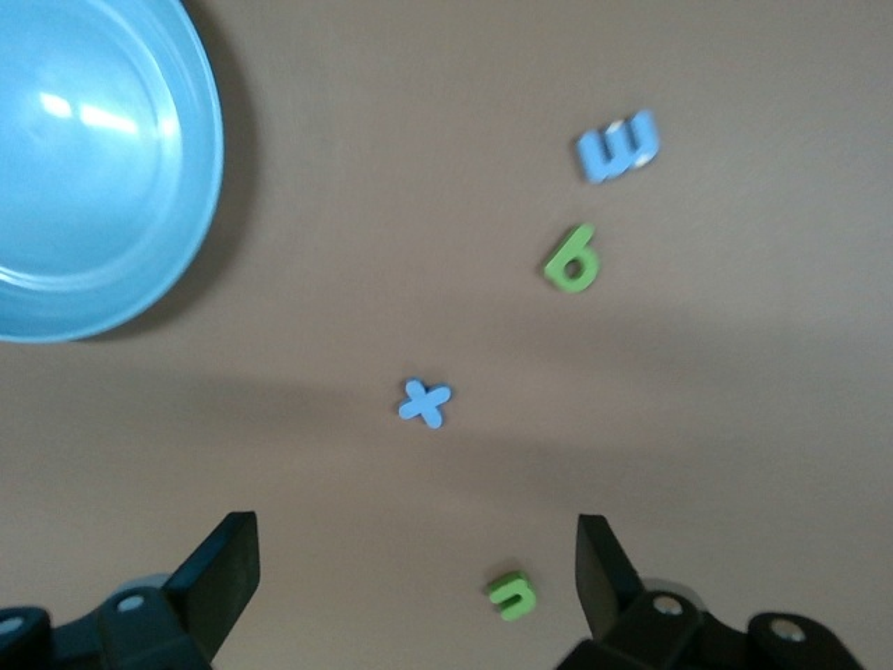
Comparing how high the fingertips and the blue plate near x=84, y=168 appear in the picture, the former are lower.
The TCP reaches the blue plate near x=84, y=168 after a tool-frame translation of 170 millimeters to the left, 138 millimeters up and 111 millimeters forward.
